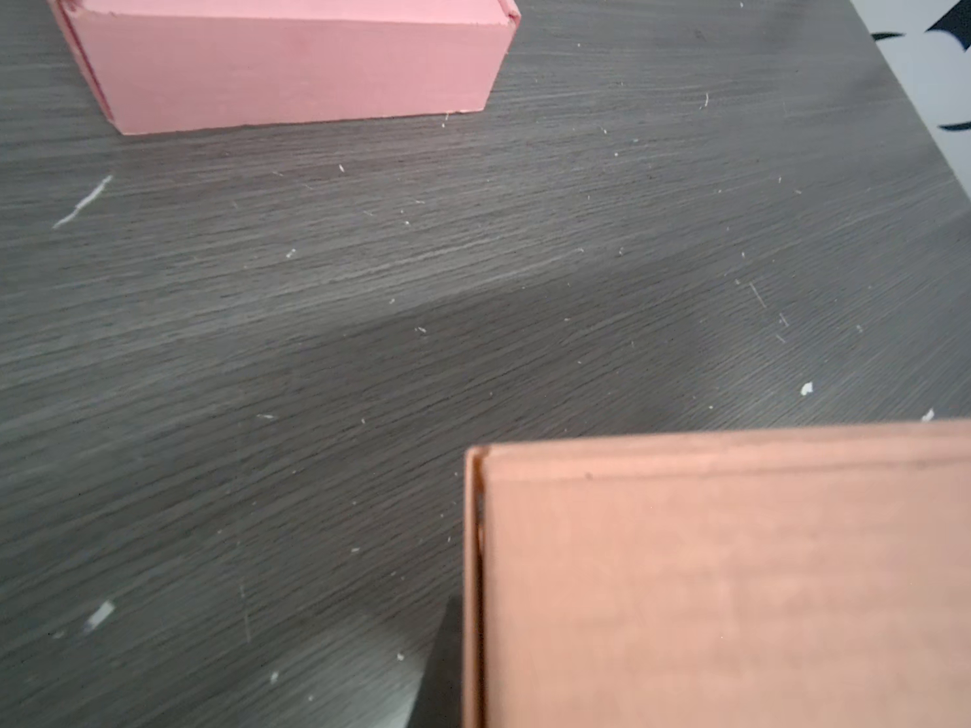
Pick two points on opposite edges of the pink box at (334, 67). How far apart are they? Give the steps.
True size ≈ 14.8 cm
Endpoints: (80, 67), (499, 67)
Apparent size = 499 - 80 = 419 px
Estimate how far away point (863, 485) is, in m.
0.063
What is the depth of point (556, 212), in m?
0.216
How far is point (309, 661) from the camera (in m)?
0.129
